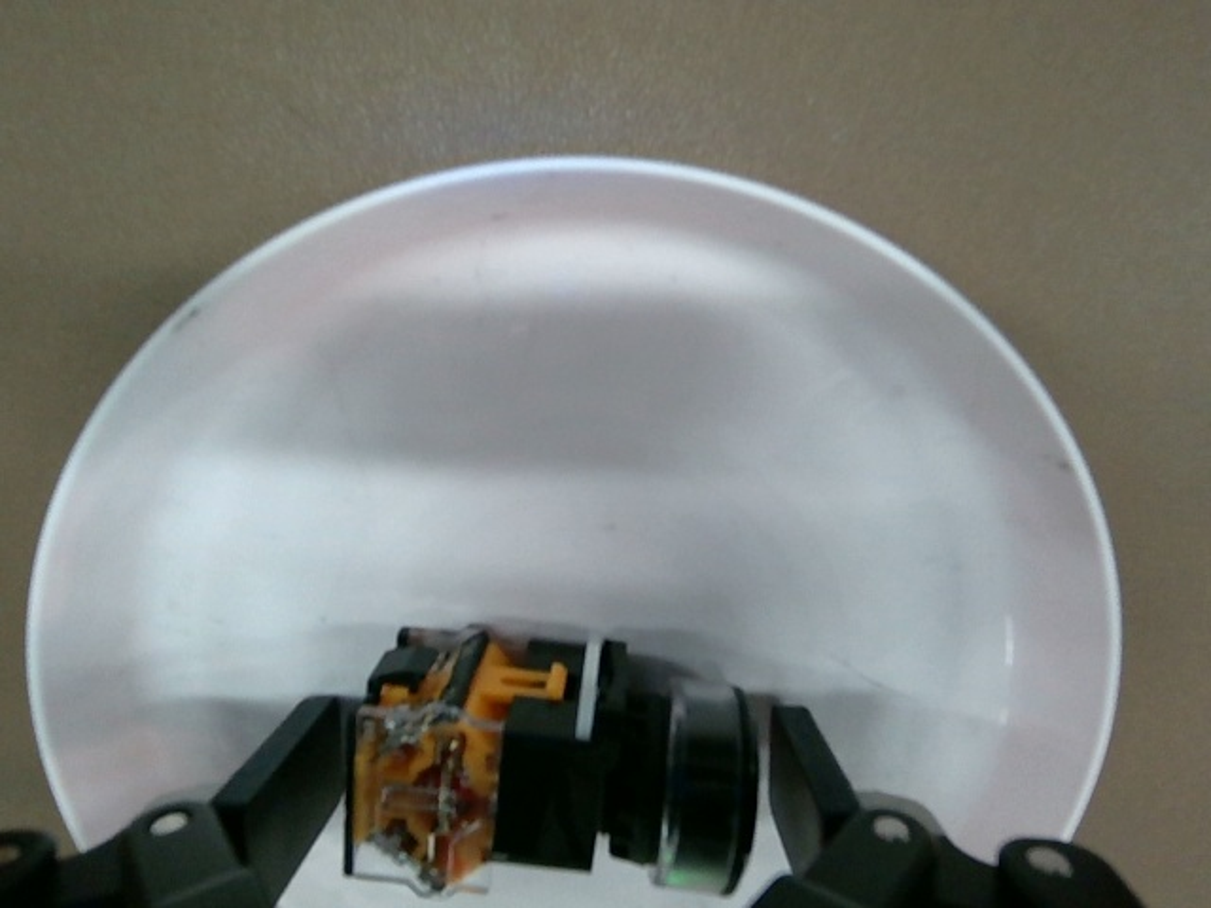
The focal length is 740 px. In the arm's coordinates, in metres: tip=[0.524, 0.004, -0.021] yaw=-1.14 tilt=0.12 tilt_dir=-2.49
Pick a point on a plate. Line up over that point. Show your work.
Plate: pixel (649, 405)
Where the gripper would land: (562, 723)
Error right in the picture ~ 0.018 m
Error up in the picture ~ 0.074 m
Picture right, in the arm's axes = (cos(yaw), sin(yaw)) = (cos(-1.14), sin(-1.14)) = (0.418, -0.909)
Picture up, in the arm's axes = (-sin(yaw), cos(yaw)) = (0.909, 0.418)
Move = error right * picture right + error up * picture up = 0.018 * (0.418, -0.909) + 0.074 * (0.909, 0.418) = (0.075, 0.015) m
New position = tip + move = (0.524, 0.004) + (0.075, 0.015) = (0.599, 0.019) m
Distance to move = sqrt(0.075**2 + 0.015**2) = 0.076 m
Lined up to begin with (within 0.02 m)? 0.076 >= 0.02, so no
